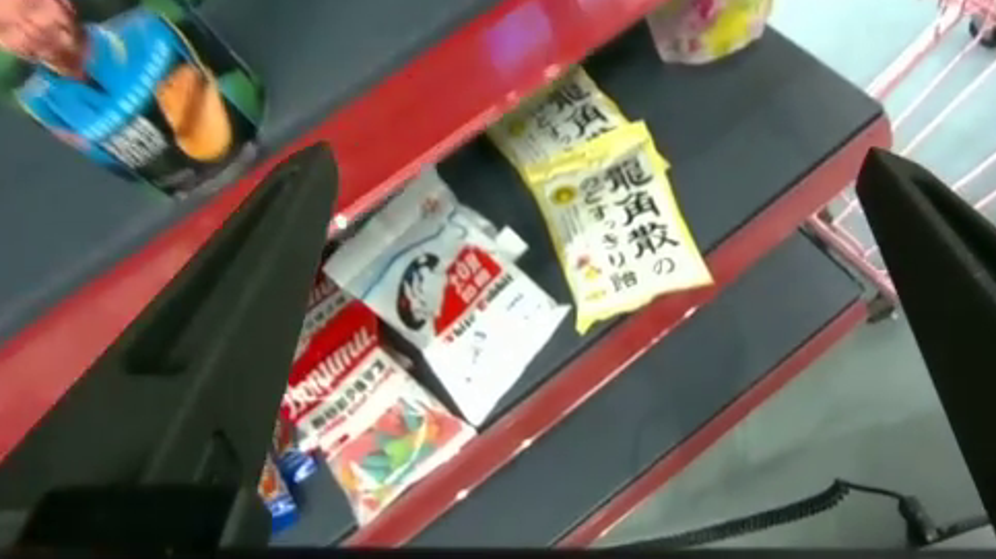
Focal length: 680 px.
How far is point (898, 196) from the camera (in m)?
0.116
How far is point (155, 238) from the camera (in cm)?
26.6
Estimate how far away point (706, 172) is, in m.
0.693
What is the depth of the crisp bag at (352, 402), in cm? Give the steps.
Real span ≈ 16.1 cm
Edge pixels: (307, 348), (418, 479)
Apparent span = √((418 − 307)² + (479 − 348)²) = 172 px
Distance = focal length × real span ÷ apparent span = 680 × 16.1 ÷ 172 = 63.7 cm
